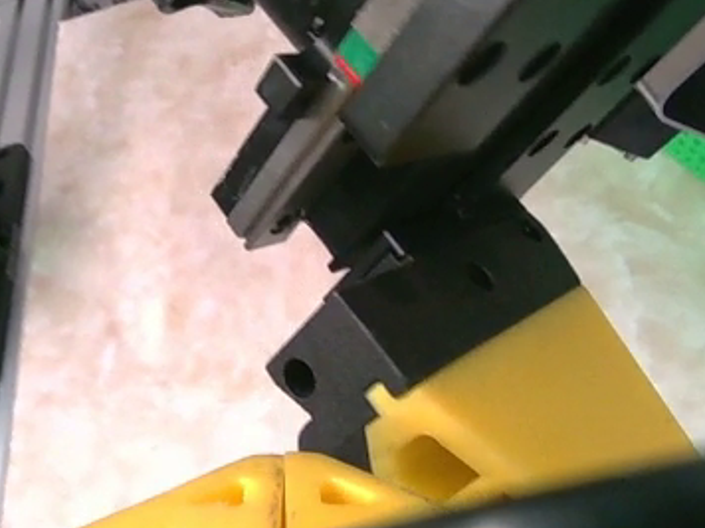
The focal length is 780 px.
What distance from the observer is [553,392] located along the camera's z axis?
0.386 ft

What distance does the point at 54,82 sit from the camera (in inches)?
23.32

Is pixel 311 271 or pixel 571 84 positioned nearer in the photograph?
pixel 571 84

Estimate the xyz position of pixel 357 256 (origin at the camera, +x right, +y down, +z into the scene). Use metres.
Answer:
(0.001, -0.001, 0.126)

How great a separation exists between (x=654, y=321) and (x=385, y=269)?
30.2cm

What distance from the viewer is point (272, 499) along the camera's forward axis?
0.080 meters

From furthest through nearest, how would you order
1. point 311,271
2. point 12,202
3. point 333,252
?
point 12,202 → point 311,271 → point 333,252

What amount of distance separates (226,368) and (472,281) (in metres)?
0.304

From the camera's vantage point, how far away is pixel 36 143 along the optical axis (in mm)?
553

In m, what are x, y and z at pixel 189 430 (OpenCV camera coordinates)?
(-0.084, 0.084, 0.399)

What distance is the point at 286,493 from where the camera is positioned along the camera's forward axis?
81 millimetres

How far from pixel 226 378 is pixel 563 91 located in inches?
12.60

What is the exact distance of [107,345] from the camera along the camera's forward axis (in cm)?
43.8

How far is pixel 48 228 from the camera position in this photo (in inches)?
19.67

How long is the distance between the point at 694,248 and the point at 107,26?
1.547 feet

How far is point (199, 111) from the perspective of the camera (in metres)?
0.538

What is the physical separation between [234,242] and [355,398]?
0.366 m

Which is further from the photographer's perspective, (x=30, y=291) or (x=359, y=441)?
(x=30, y=291)

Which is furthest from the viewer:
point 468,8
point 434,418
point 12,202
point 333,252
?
point 12,202

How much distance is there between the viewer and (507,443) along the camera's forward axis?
104 mm

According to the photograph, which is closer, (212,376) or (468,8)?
(468,8)

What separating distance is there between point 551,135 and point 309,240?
32.9 centimetres

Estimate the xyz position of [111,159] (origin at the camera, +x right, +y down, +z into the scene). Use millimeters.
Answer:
(-168, -73, 527)
